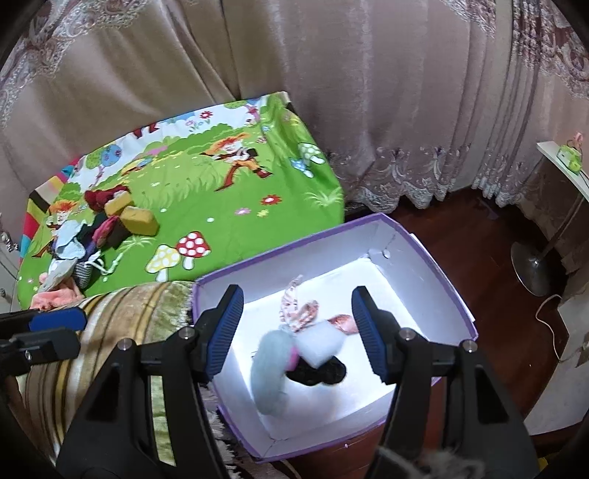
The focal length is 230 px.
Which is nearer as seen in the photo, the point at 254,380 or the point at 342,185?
the point at 254,380

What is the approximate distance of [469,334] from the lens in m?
0.20

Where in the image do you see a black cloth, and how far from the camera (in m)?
(320, 373), 0.250 m

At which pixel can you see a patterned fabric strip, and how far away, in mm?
[288,306], 354 mm

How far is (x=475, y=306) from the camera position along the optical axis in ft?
2.62

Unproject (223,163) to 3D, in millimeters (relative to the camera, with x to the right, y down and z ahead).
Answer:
(-171, -153, 487)

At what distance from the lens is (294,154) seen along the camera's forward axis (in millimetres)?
460

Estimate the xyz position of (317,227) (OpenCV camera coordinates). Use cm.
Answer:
(3.0, -0.3, 33.7)

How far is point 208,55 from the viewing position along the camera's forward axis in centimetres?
50.3

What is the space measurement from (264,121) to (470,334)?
0.64 meters

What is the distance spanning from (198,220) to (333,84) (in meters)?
0.58

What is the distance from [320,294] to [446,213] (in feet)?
3.99

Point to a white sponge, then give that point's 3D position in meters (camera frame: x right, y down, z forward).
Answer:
(320, 344), at (0.027, 0.139, 0.248)

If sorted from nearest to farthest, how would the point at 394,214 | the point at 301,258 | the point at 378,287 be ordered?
the point at 301,258
the point at 378,287
the point at 394,214

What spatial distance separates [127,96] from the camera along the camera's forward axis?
0.48 meters

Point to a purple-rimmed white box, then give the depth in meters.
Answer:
(408, 265), 0.321 meters

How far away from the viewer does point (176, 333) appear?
0.07 meters

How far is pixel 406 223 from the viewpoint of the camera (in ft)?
3.74

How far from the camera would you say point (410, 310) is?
333 mm

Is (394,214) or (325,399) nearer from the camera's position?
(325,399)

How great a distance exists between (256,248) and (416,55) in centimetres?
78.0
